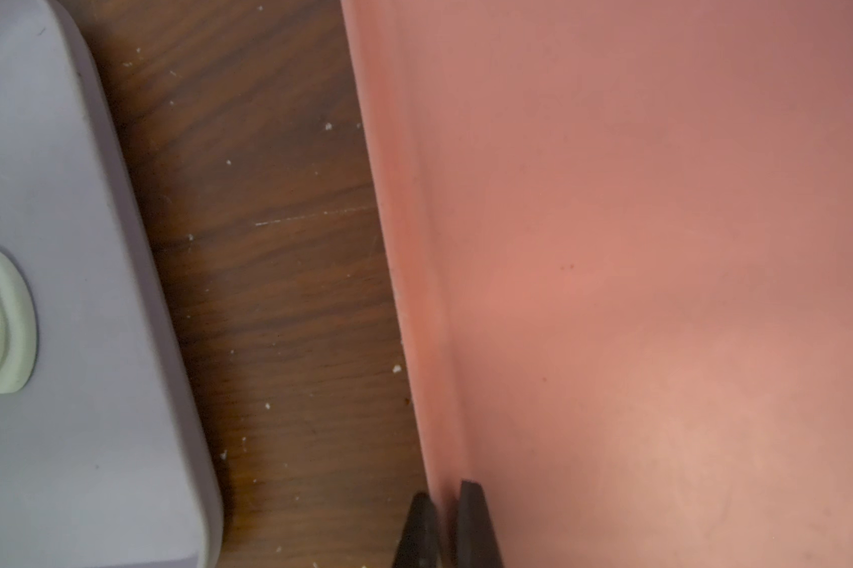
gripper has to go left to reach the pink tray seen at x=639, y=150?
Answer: No
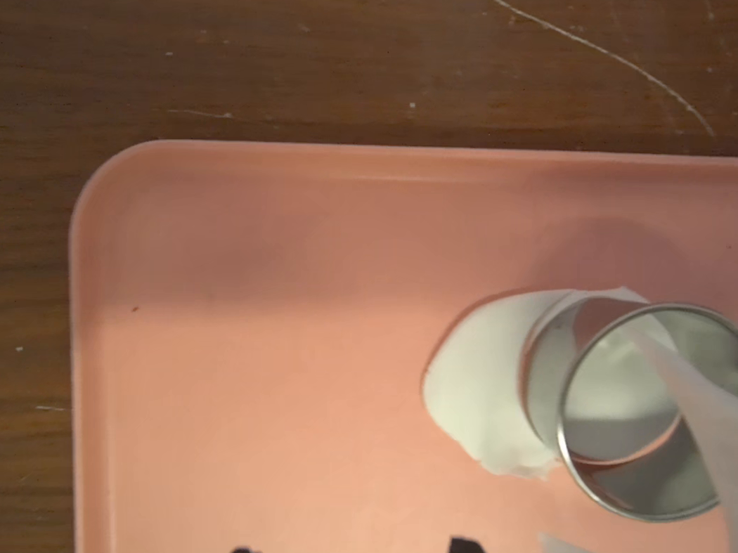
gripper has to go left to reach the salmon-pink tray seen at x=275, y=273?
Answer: Yes
